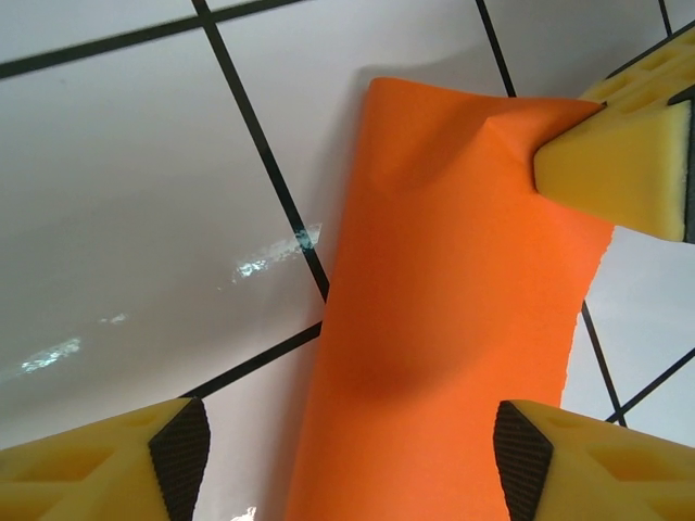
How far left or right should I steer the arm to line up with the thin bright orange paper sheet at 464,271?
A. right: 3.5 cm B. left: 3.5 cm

A

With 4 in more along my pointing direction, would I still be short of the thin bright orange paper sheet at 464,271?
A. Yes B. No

B

